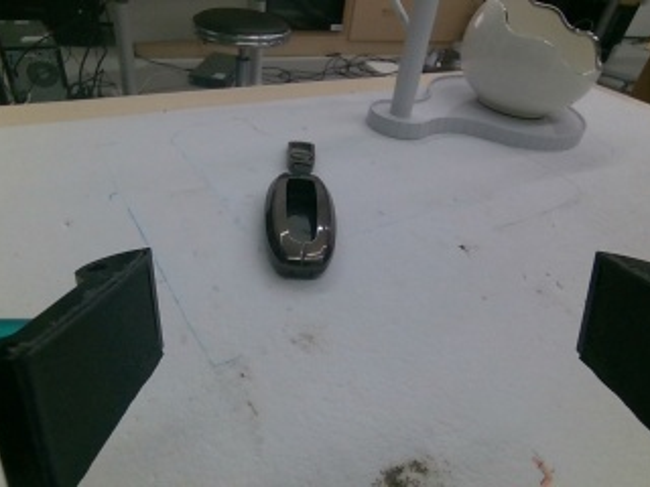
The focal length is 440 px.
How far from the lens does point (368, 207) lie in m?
0.301

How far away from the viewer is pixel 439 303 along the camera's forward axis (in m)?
0.232

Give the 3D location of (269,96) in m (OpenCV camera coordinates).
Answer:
(-0.058, -0.154, 0.460)

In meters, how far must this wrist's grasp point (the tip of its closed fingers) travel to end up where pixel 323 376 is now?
0.088

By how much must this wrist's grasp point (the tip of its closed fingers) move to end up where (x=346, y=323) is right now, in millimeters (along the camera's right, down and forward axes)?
(0, 32, 98)

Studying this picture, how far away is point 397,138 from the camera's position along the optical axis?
40.3 cm

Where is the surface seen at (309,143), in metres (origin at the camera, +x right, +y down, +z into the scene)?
(-0.013, -0.085, 0.374)

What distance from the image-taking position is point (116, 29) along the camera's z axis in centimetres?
158.0

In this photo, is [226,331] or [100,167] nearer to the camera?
[226,331]

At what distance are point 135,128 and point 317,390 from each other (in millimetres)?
273

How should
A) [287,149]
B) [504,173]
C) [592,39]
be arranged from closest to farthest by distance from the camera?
[287,149] < [504,173] < [592,39]

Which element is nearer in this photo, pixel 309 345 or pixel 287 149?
pixel 309 345

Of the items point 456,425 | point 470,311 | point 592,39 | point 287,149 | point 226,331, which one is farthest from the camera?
point 592,39

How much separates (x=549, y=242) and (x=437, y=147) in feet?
0.478

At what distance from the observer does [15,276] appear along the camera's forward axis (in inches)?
8.04

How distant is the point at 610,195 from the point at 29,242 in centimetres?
42.7

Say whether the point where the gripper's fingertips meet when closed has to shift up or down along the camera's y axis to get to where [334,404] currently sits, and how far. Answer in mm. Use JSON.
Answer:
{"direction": "down", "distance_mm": 58}

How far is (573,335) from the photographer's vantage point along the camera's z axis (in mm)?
226

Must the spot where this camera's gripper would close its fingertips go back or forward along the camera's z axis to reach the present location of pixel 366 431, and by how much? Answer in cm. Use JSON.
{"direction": "forward", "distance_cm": 5.5}

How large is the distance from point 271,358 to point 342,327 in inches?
1.51

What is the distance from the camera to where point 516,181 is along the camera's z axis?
1.212 ft

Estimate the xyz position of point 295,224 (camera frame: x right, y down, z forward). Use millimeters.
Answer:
(-17, -11, 248)

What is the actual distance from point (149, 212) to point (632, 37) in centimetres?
288.2

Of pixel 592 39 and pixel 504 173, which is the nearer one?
pixel 504 173

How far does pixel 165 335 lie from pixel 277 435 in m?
0.066

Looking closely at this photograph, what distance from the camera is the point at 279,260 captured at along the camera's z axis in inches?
8.89

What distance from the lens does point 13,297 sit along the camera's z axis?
0.637 feet
